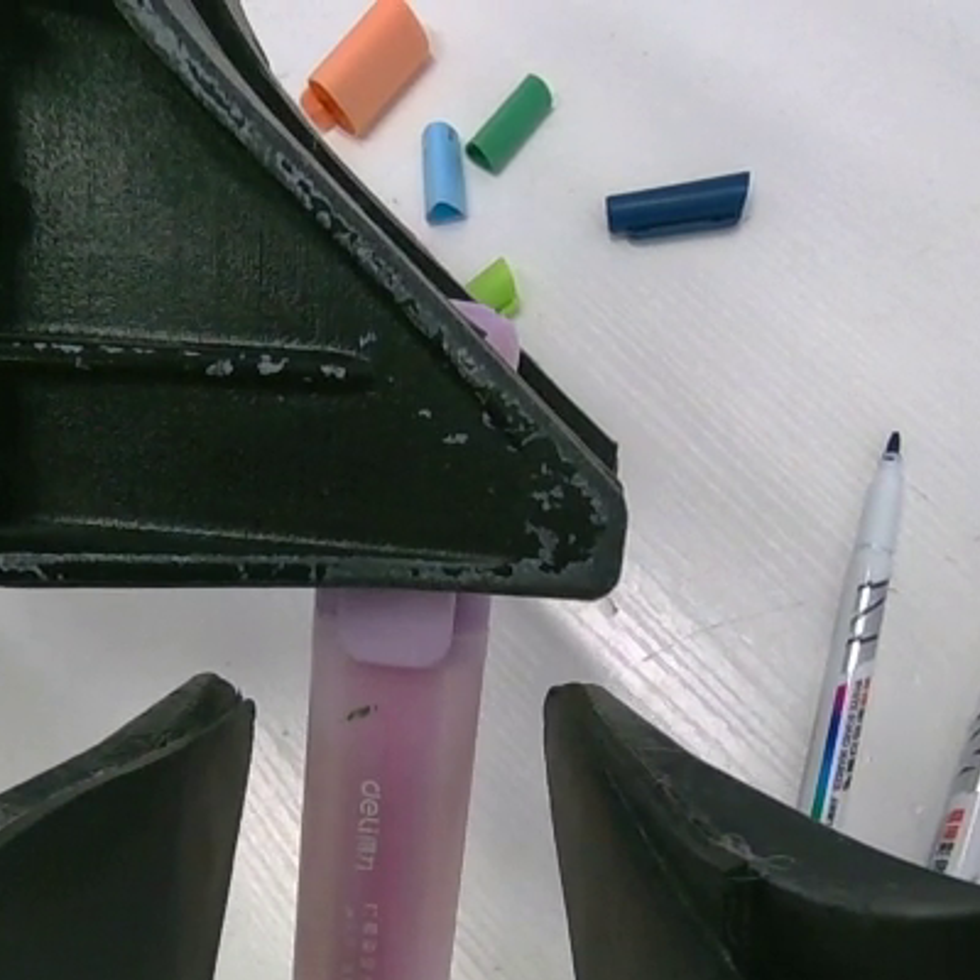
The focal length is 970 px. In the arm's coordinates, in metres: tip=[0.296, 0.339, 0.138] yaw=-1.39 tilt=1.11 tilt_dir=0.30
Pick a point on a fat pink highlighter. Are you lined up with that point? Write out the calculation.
Fat pink highlighter: at (398, 655)
Spot straight below the gripper: (394, 701)
Gap right in the picture ≈ 0.008 m
Gap up in the picture ≈ 0.003 m
Picture right, in the arm's axes = (cos(yaw), sin(yaw)) = (cos(-1.39), sin(-1.39)) = (0.180, -0.984)
Picture up, in the arm's axes = (-sin(yaw), cos(yaw)) = (0.984, 0.180)
Move = gap right * picture right + gap up * picture up = 0.008 * (0.180, -0.984) + 0.003 * (0.984, 0.180) = (0.004, -0.007) m
Target = tip + move = (0.296, 0.339) + (0.004, -0.007) = (0.300, 0.332) m
Distance to move = sqrt(0.004^2 + (-0.007)^2) = 0.008 m
Lined up (within 0.02 m)? 0.008 < 0.02, so yes
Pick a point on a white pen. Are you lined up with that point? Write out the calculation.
White pen: at (853, 643)
Spot straight below the gripper: (394, 701)
Gap right in the picture ≈ 0.094 m
Gap up in the picture ≈ 0.025 m
Picture right, in the arm's axes = (cos(yaw), sin(yaw)) = (cos(-1.39), sin(-1.39)) = (0.180, -0.984)
Picture up, in the arm's axes = (-sin(yaw), cos(yaw)) = (0.984, 0.180)
Move = gap right * picture right + gap up * picture up = 0.094 * (0.180, -0.984) + 0.025 * (0.984, 0.180) = (0.042, -0.088) m
Target = tip + move = (0.296, 0.339) + (0.042, -0.088) = (0.338, 0.251) m
Distance to move = sqrt(0.042^2 + (-0.088)^2) = 0.098 m
Lined up (within 0.02 m)? 0.098 >= 0.02, so no
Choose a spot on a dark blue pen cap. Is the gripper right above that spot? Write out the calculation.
Dark blue pen cap: at (697, 207)
Spot straight below the gripper: (394, 701)
Gap right in the picture ≈ 0.062 m
Gap up in the picture ≈ 0.155 m
Picture right, in the arm's axes = (cos(yaw), sin(yaw)) = (cos(-1.39), sin(-1.39)) = (0.180, -0.984)
Picture up, in the arm's axes = (-sin(yaw), cos(yaw)) = (0.984, 0.180)
Move = gap right * picture right + gap up * picture up = 0.062 * (0.180, -0.984) + 0.155 * (0.984, 0.180) = (0.164, -0.033) m
Target = tip + move = (0.296, 0.339) + (0.164, -0.033) = (0.460, 0.306) m
Distance to move = sqrt(0.164^2 + (-0.033)^2) = 0.167 m
Lined up (within 0.02 m)? 0.167 >= 0.02, so no
